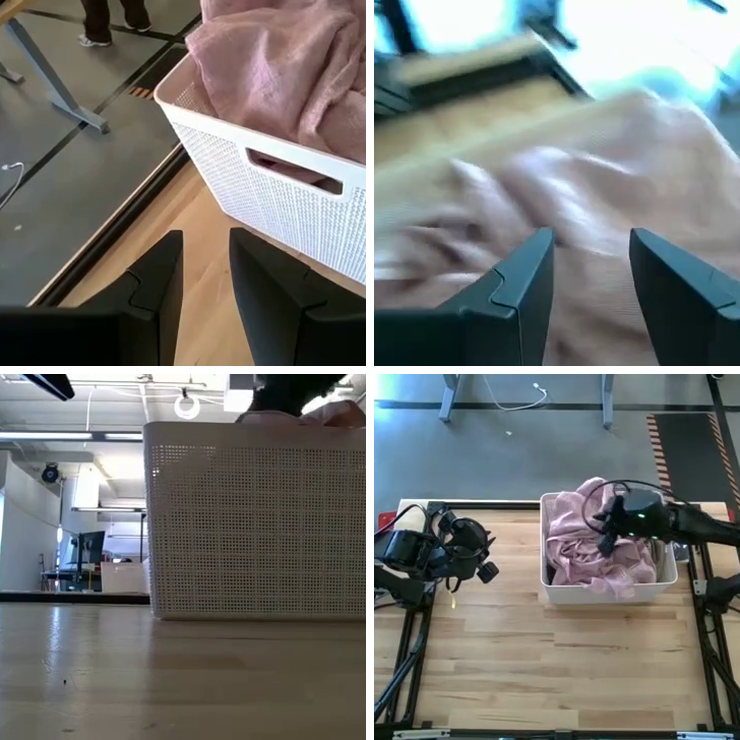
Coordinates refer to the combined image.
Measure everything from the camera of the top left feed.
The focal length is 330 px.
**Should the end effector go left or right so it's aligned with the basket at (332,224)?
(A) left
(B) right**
B

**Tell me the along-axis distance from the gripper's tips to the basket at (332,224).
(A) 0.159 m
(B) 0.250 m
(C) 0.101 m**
A

